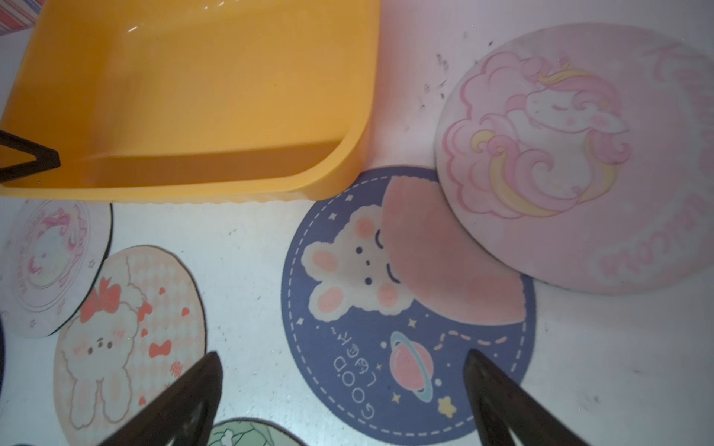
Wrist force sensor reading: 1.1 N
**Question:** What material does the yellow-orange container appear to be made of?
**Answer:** The container appears to be made of plastic.

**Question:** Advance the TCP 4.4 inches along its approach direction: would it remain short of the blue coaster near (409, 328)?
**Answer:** nope

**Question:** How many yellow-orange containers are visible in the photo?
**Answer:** There is one yellow-orange container visible.

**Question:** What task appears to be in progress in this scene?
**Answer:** Picking up round coasters

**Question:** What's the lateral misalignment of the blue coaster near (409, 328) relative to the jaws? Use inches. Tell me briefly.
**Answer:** Best guess: 1.7 inches right.

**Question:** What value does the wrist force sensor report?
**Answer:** The wrist force sensor reports 1.1 N.

